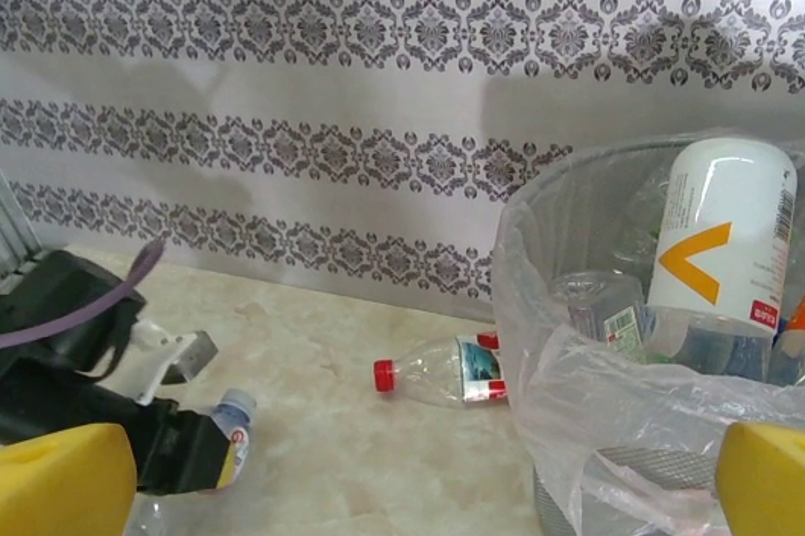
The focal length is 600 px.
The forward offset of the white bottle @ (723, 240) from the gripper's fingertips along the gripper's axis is 8.2 inches.
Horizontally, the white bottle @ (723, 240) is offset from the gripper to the right.
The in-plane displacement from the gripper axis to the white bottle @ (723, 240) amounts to 6.2 inches to the right and 2.7 inches down.
